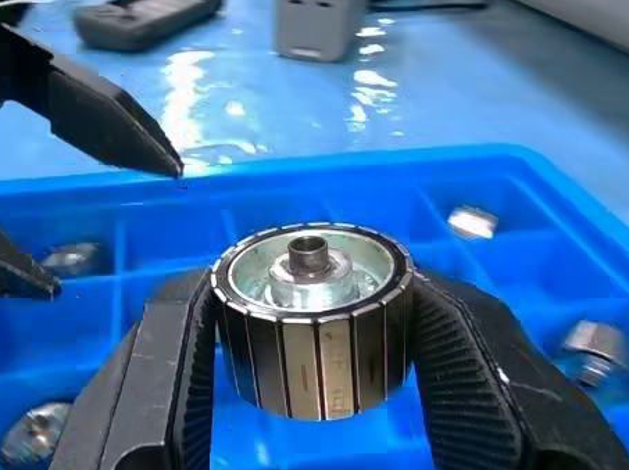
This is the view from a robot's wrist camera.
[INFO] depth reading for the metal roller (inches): 3.2
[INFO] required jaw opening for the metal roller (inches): 1.2
